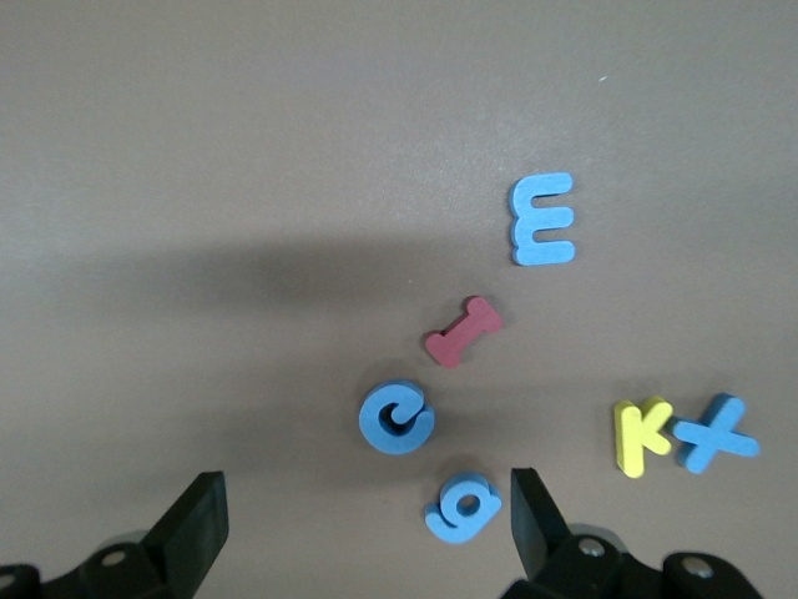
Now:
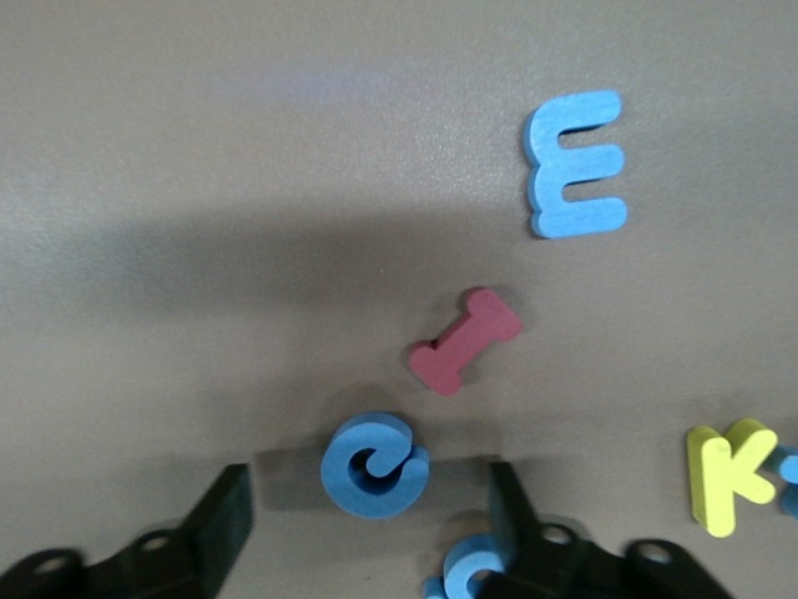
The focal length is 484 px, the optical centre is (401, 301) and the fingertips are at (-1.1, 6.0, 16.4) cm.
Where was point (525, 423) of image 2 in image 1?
[502, 392]
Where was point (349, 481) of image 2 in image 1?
[379, 425]
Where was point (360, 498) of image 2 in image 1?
[386, 438]
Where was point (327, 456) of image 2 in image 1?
[364, 407]
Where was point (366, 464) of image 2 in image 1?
[391, 414]
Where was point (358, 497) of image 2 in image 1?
[384, 437]
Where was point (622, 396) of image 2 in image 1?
[570, 376]
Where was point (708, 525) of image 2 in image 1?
[625, 469]
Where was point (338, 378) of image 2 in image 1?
[374, 354]
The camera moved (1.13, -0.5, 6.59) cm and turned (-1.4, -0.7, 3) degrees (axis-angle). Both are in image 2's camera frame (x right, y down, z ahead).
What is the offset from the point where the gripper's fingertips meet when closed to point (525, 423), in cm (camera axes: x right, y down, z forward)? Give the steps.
Same point in image 1: (502, 392)
Lens distortion: small
With the camera's turn undone = (502, 392) rotated by (1.4, 0.7, -3) degrees = (512, 374)
Shift in y = 374 - 423 = -49 px
Pixels from centre = 374 - 301 = 73 px
Depth = (focal length * move down - pixels from centre * move ahead) / shift = (484 * (-0.5) - 73 * 6.59) / (-49) = (-242 - 481.07) / (-49) = -723.07 / (-49) = 14.8 cm
Right of the camera = (x - centre x) * depth / focal length = (525 - 401) * 14.8 / 484 = 3.8 cm
Down from the camera = (y - centre y) * depth / focal length = (423 - 301) * 14.8 / 484 = 3.7 cm
From the fingertips = (right, down, depth) - fingertips = (3.8, 3.7, 14.8) - (-1.1, 6.0, 16.4) = (4.9, -2.3, -1.6) cm
Between the fingers? no
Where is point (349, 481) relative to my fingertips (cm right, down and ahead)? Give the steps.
Same point in image 1: (379, 425)
Lens distortion: small
With the camera's turn undone = (379, 425) rotated by (1.4, 0.7, -3) degrees = (391, 413)
Shift in y = 413 - 481 = -68 px
Pixels from centre = 413 - 301 = 112 px
Depth = (focal length * move down - pixels from centre * move ahead) / shift = (484 * (-0.5) - 112 * 6.59) / (-68) = (-242 - 738.08) / (-68) = -980.08 / (-68) = 14.4 cm
Right of the camera = (x - centre x) * depth / focal length = (349 - 401) * 14.4 / 484 = -1.5 cm
Down from the camera = (y - centre y) * depth / focal length = (481 - 301) * 14.4 / 484 = 5.4 cm
From the fingertips = (right, down, depth) - fingertips = (-1.5, 5.4, 14.4) - (-1.1, 6.0, 16.4) = (-0.4, -0.6, -2.0) cm
Between the fingers? yes
